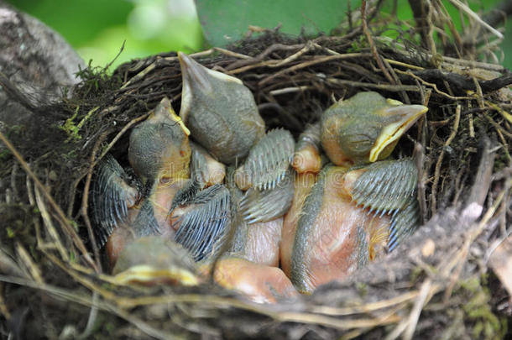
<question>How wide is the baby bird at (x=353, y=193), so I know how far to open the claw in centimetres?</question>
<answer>3.4cm</answer>
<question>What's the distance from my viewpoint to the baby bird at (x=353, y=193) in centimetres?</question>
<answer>19.4cm</answer>
